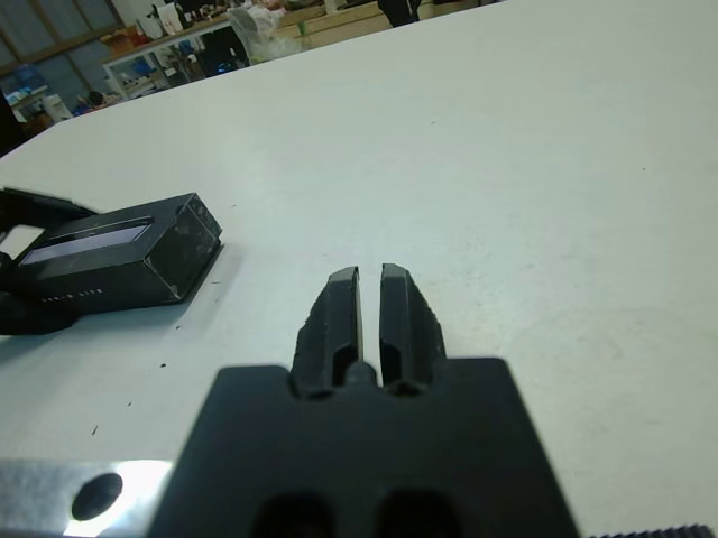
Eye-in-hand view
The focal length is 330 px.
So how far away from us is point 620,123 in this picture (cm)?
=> 18.7 centimeters
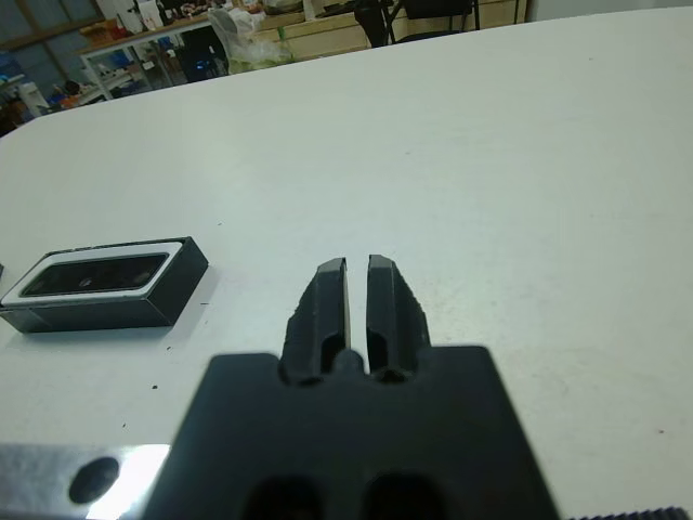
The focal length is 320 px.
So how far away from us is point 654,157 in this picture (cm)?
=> 19.9 centimeters
